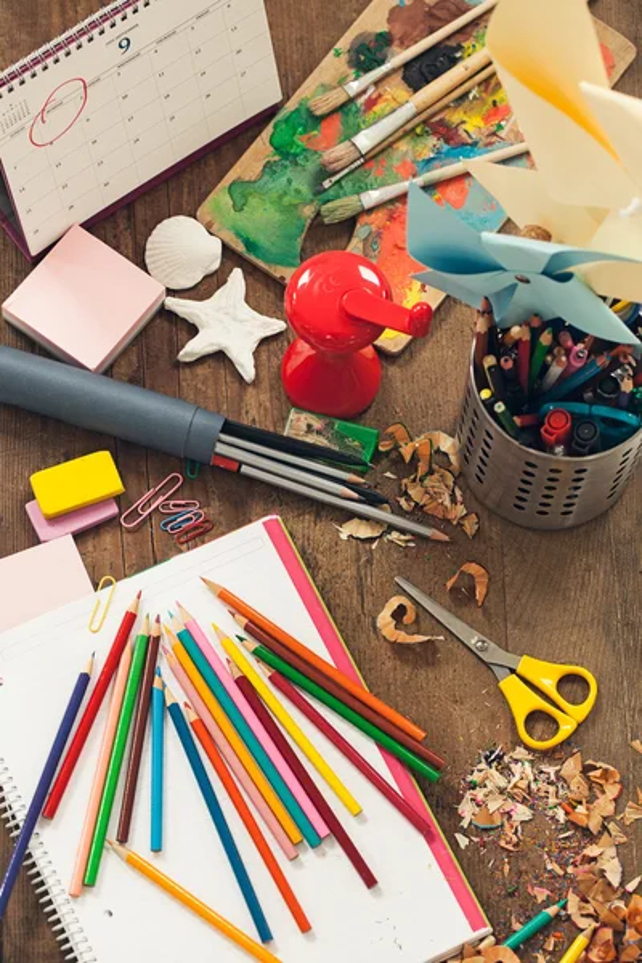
the orange pencil at (316, 662) camera distance - 1.29 metres
the green pencil at (117, 755) z-depth - 1.27 metres
the red pencil at (247, 819) distance from lens - 1.26 metres
the blue pencil at (217, 817) depth estimate - 1.26 metres
